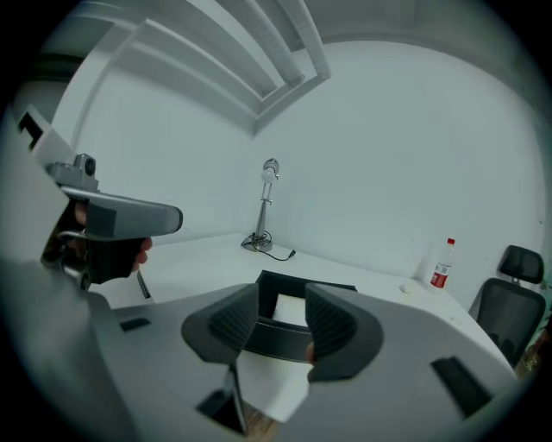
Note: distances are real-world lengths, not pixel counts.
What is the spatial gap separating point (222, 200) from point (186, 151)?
343mm

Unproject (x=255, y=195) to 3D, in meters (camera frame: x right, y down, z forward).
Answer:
(-0.148, -0.159, 0.844)

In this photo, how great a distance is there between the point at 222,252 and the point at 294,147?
676 mm

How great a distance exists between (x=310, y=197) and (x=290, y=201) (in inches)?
4.73

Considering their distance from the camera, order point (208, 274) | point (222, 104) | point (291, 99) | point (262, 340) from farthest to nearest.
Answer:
1. point (291, 99)
2. point (222, 104)
3. point (208, 274)
4. point (262, 340)

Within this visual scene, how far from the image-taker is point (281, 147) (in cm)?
74.2

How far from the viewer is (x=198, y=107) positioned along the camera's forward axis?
0.489 meters

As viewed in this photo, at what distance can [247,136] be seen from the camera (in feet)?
2.658

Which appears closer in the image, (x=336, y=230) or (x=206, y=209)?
(x=336, y=230)

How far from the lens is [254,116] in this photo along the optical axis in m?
0.817

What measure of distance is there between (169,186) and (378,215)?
0.955 metres

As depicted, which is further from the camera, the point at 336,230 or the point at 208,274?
the point at 336,230

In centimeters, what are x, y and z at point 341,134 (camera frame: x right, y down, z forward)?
(32.4, -44.1, 56.6)

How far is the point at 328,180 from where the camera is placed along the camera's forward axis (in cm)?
61.4

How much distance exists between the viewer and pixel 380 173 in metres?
0.488

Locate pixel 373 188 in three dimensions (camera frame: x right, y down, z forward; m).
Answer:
(0.432, -0.141, 0.510)

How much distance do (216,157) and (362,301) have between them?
0.829m

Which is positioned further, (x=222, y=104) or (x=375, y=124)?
(x=222, y=104)

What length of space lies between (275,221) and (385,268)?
0.622m

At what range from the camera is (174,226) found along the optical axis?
0.313 ft

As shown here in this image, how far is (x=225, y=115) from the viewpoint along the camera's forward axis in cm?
63.1

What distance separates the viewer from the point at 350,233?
566 millimetres

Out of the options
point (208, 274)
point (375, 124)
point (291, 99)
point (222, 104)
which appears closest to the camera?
point (208, 274)
